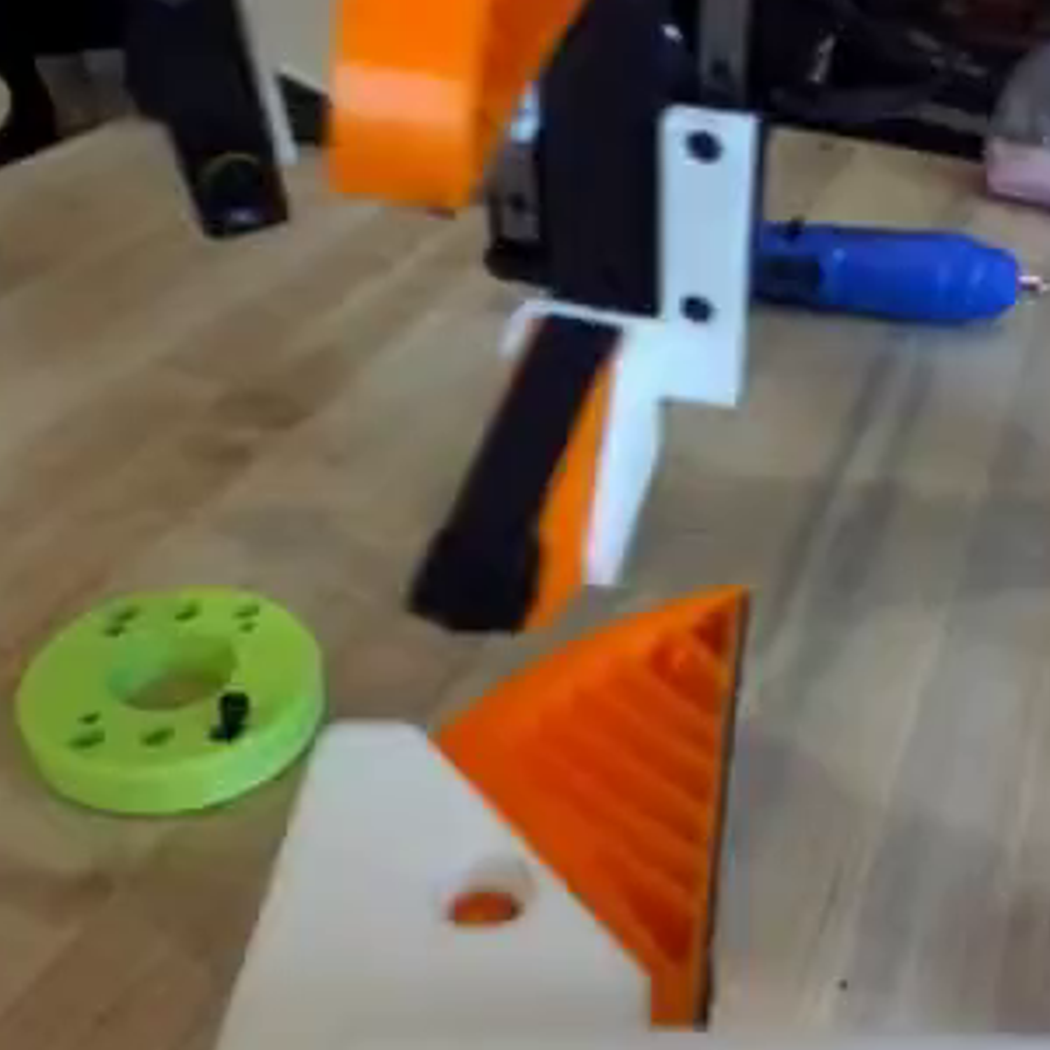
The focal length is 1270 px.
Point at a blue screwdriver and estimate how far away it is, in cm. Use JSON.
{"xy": [904, 274], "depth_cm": 65.0}
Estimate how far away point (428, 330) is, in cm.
63.4
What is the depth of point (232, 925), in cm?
34.6
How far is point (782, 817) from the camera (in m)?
0.39
